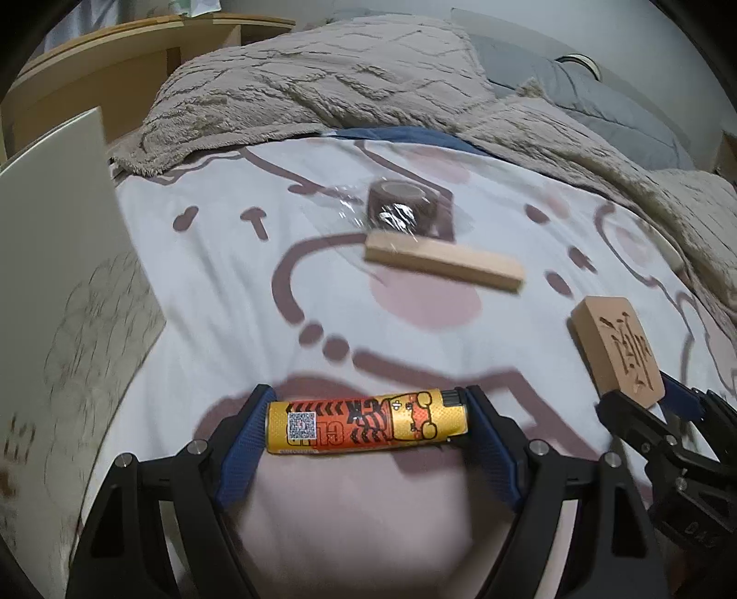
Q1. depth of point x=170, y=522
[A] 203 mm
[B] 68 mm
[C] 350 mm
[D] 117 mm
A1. B

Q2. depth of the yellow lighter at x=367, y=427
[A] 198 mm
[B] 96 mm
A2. B

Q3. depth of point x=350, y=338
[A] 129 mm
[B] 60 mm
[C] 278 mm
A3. A

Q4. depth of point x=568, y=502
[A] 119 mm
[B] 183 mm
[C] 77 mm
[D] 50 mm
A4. C

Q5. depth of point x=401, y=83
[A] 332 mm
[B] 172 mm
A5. A

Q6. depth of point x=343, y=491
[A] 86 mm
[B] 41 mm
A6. A

